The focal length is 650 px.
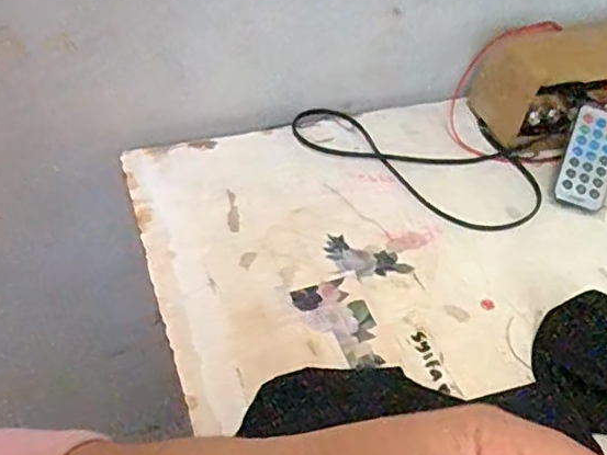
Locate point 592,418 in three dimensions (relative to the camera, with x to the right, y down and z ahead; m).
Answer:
(0.172, 0.114, 0.379)

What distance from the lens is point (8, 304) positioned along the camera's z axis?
59.8 cm

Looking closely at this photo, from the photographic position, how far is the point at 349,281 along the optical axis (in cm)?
44.1

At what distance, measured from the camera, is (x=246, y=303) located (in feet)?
1.38

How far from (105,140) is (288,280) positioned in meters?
0.19

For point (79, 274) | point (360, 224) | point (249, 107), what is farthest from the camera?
point (79, 274)

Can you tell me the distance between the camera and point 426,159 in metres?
0.52

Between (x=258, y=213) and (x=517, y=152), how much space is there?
0.23 metres

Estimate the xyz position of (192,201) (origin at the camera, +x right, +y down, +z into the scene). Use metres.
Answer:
(-0.080, -0.019, 0.473)

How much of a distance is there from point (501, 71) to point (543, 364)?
0.24 metres

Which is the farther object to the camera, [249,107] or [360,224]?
[249,107]

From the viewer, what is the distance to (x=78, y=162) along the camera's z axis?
0.52 meters

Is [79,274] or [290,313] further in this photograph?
[79,274]

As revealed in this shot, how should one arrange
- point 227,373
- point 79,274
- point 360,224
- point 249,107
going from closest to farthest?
point 227,373 → point 360,224 → point 249,107 → point 79,274

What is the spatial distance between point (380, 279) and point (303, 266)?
0.05 metres

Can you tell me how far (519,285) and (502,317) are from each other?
3.3 cm

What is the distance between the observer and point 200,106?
1.706 feet

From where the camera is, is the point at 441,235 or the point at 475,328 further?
the point at 441,235

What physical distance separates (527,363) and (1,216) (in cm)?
41.4

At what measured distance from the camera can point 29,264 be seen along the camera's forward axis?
581 millimetres

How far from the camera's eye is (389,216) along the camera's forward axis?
480 millimetres

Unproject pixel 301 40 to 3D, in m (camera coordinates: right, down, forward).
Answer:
(-0.002, -0.143, 0.499)

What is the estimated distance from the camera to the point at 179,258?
1.455 ft
